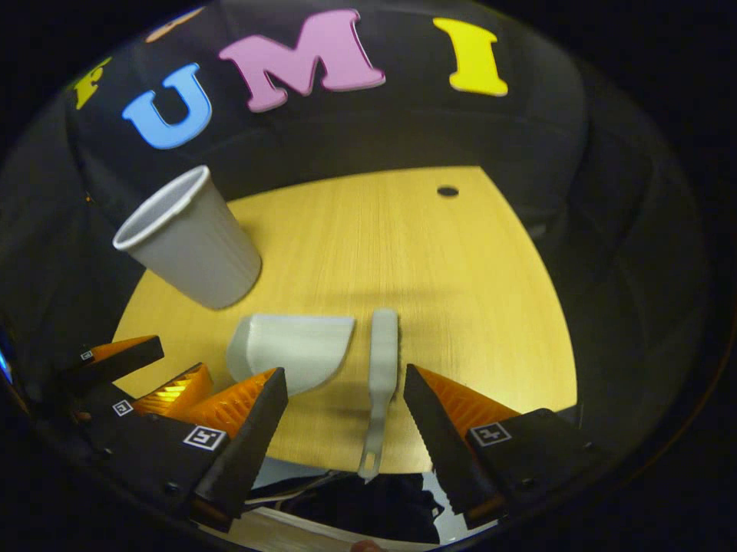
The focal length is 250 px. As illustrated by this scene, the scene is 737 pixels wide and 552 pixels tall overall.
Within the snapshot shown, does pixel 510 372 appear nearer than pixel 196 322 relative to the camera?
Yes

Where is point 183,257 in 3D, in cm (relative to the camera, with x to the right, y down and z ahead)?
(-25.3, -3.2, 26.8)

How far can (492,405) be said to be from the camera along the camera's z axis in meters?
0.090

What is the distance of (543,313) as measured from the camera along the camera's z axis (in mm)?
316

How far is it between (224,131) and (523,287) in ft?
2.561

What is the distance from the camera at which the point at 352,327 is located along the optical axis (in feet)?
1.152

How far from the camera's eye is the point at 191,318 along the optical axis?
16.62 inches

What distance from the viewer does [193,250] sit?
27.5 cm

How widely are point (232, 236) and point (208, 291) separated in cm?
11.3

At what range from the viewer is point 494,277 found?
0.374 meters

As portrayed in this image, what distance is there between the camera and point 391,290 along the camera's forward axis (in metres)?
0.394

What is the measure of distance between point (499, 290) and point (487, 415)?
1.049 feet

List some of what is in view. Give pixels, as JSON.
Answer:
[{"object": "slim grey broom", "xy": [382, 360]}]

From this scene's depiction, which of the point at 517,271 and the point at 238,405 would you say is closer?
the point at 238,405

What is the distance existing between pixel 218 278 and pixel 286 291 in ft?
0.417

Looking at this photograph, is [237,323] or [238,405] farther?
[237,323]

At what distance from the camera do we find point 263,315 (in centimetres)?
38.6

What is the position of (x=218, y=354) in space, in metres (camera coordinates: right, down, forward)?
(-0.263, 0.160, 0.357)
